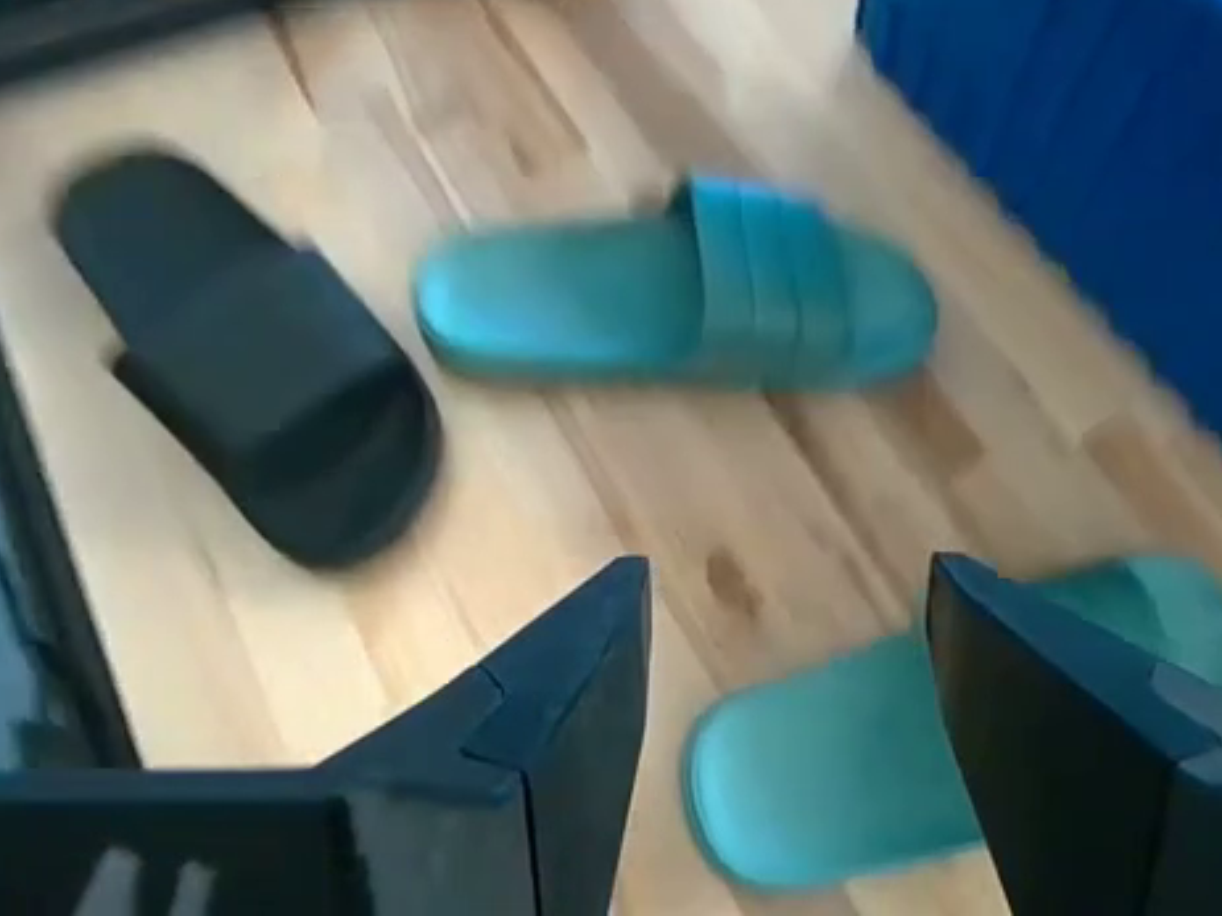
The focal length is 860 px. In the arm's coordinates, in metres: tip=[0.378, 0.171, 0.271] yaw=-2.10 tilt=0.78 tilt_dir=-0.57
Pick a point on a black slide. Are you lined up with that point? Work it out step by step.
Black slide: pixel (265, 365)
Where the gripper would land, going straight down: (717, 752)
Error right in the image ~ -0.198 m
Error up in the image ~ 0.153 m
Image right, in the arm's axes = (cos(yaw), sin(yaw)) = (cos(-2.10), sin(-2.10)) = (-0.505, -0.863)
Image up, in the arm's axes = (-sin(yaw), cos(yaw)) = (0.863, -0.505)
Move = error right * image right + error up * image up = -0.198 * (-0.505, -0.863) + 0.153 * (0.863, -0.505) = (0.232, 0.094) m
Goal = tip + move = (0.378, 0.171) + (0.232, 0.094) = (0.610, 0.265) m
Distance to move = sqrt(0.232**2 + 0.094**2) = 0.250 m
Lined up (within 0.02 m)? 0.250 >= 0.02, so no
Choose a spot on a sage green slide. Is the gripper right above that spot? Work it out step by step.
Sage green slide: pixel (735, 294)
Where the gripper would land, going straight down: (717, 752)
Error right in the image ~ 0.006 m
Error up in the image ~ 0.199 m
Image right, in the arm's axes = (cos(yaw), sin(yaw)) = (cos(-2.10), sin(-2.10)) = (-0.505, -0.863)
Image up, in the arm's axes = (-sin(yaw), cos(yaw)) = (0.863, -0.505)
Move = error right * image right + error up * image up = 0.006 * (-0.505, -0.863) + 0.199 * (0.863, -0.505) = (0.169, -0.106) m
Goal = tip + move = (0.378, 0.171) + (0.169, -0.106) = (0.547, 0.065) m
Distance to move = sqrt(0.169**2 + (-0.106)**2) = 0.199 m
Lined up (within 0.02 m)? 0.199 >= 0.02, so no
